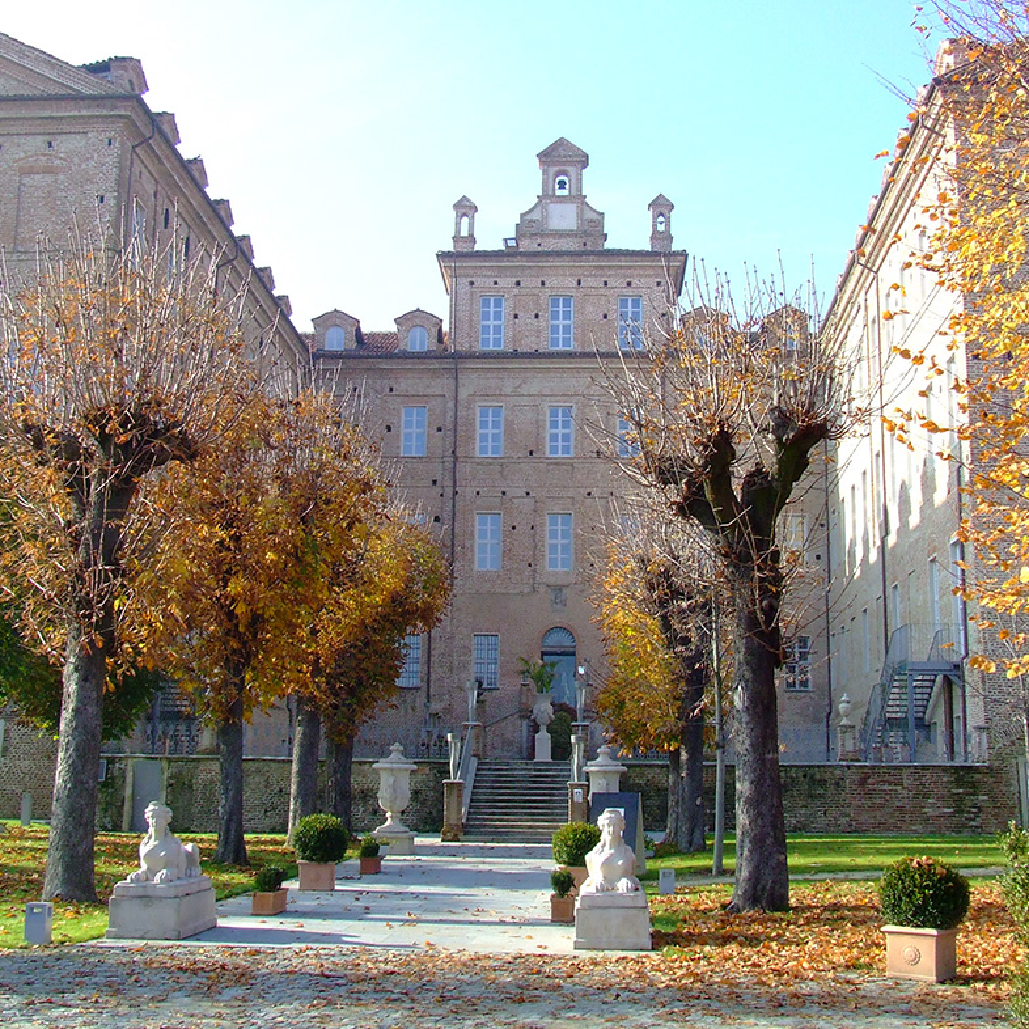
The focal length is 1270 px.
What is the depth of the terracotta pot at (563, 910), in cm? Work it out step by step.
Endpoints: (557, 894), (557, 923)
Actual size ≈ 31.9 cm
Apparent size = 923 − 894 = 29 px
Depth = focal length × actual size / apparent size = 1270 × 31.9 / 29 = 1397.0 cm
